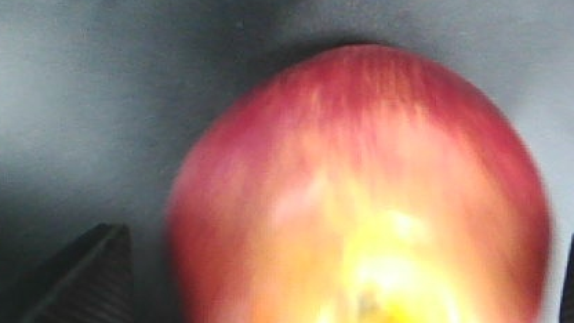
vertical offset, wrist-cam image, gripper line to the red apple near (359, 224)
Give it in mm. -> up by 10 millimeters
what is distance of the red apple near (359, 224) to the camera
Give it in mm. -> 117 millimeters
